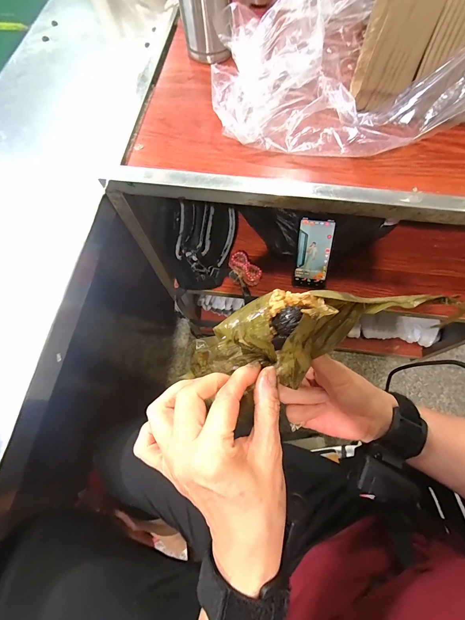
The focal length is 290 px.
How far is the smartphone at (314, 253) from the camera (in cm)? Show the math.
Edge pixels: (318, 219), (309, 288)
True size across the line of sight ≈ 14.8 cm
Apparent size = sqrt((318 - 309)^2 + (288 - 219)^2) = 70 px
Depth = focal length * true size / apparent size = 290 * 14.8 / 70 = 61.3 cm
